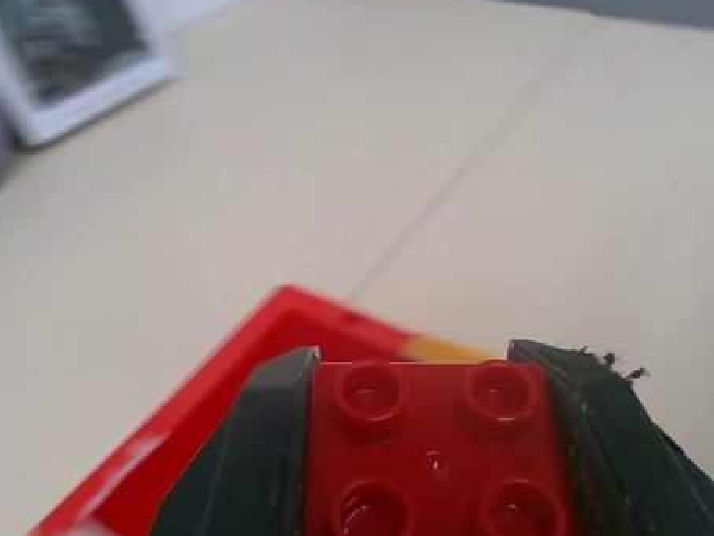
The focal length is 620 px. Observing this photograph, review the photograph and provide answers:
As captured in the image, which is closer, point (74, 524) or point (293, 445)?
point (293, 445)

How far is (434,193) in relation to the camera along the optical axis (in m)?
0.409

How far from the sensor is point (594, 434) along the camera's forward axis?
6.6cm

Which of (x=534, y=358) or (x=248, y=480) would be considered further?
(x=534, y=358)

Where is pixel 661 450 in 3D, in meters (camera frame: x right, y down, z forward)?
(0.032, 0.019, 0.062)

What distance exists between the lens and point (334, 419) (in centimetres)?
7.7

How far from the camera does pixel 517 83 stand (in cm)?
53.1

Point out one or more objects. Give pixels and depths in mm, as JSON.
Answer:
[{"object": "block", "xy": [439, 500], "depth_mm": 68}]

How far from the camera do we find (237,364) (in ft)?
0.690

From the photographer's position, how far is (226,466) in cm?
6.4

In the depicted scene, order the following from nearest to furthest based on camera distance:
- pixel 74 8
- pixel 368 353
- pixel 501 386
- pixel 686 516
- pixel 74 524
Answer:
pixel 686 516 < pixel 501 386 < pixel 74 524 < pixel 368 353 < pixel 74 8

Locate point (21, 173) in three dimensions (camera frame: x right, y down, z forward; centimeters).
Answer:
(-24.9, -7.0, 46.5)

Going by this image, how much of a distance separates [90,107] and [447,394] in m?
0.528

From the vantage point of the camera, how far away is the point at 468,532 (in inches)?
2.58

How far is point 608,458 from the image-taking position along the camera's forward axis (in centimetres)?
6.2

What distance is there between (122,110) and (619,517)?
56.0 centimetres

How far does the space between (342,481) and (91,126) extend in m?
0.522

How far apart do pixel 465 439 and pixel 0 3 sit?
1.791ft
